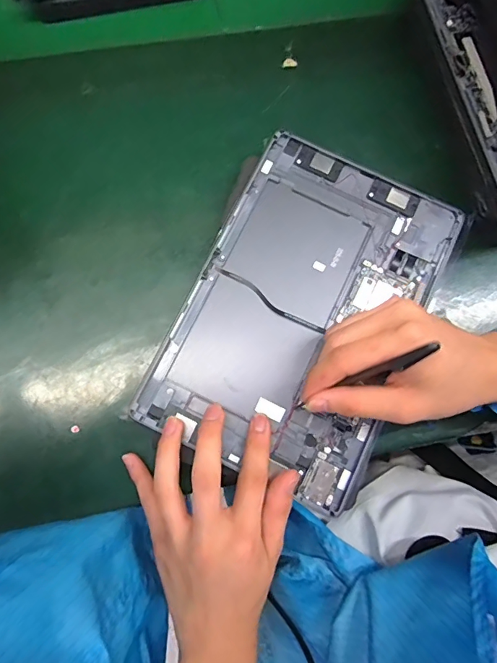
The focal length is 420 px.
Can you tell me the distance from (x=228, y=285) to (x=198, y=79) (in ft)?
0.680

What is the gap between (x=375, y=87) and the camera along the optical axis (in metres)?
0.418

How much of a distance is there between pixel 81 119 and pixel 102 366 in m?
0.222

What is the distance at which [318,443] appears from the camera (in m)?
0.313

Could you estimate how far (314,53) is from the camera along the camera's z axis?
410 millimetres

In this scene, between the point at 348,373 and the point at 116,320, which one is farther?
the point at 116,320

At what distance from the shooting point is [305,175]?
0.354 meters

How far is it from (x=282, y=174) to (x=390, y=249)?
0.357ft

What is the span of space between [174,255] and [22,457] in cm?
20.1

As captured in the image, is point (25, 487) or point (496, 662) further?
point (25, 487)

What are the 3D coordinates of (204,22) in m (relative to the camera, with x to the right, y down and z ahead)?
(-0.044, -0.305, 0.417)

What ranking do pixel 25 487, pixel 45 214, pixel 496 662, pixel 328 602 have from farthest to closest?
pixel 328 602, pixel 45 214, pixel 25 487, pixel 496 662

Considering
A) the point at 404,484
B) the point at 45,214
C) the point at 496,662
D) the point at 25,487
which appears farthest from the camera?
the point at 404,484

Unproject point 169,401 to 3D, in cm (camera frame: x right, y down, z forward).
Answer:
(-5.9, 5.2, 31.4)

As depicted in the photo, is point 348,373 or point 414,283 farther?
point 414,283

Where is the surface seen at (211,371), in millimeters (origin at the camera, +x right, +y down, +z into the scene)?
(-28, 30, 322)

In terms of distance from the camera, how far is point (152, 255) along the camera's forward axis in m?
0.360

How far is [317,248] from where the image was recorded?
346 mm

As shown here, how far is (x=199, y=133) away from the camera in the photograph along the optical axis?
38.5 cm

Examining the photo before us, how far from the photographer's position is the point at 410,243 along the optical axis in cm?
34.5

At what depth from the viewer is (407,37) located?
0.422m

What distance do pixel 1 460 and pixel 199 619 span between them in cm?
19.0

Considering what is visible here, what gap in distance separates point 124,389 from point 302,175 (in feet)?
0.748
